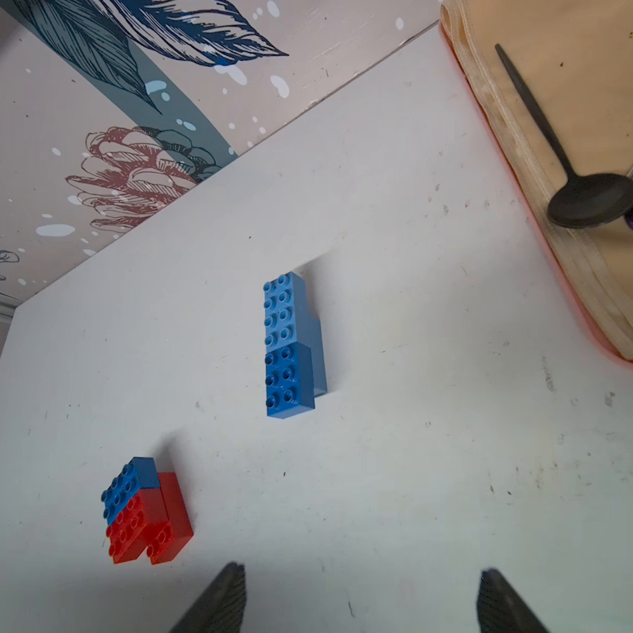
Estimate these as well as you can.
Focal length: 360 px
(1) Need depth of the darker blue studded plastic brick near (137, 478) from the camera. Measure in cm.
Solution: about 30.8 cm
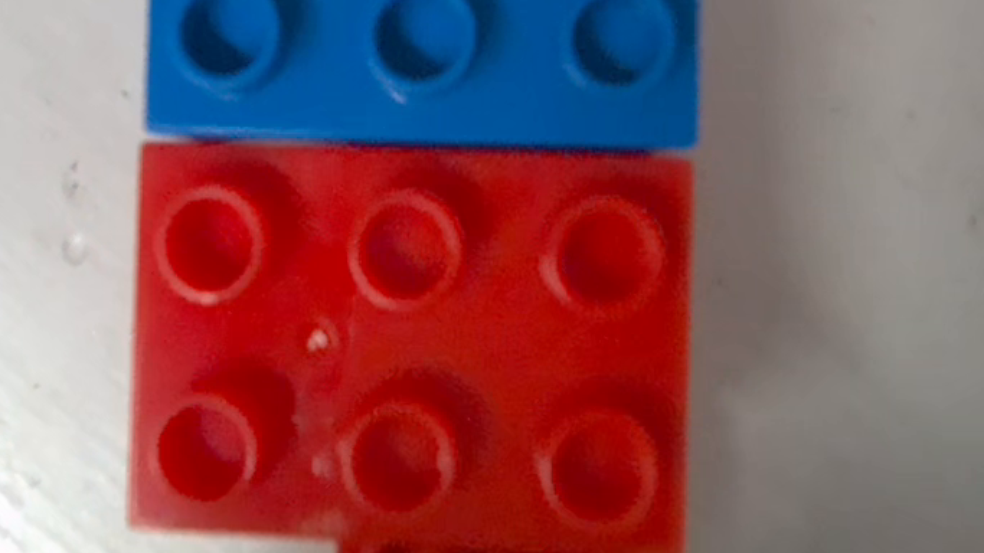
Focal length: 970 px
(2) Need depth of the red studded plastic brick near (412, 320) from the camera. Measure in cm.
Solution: about 8.7 cm
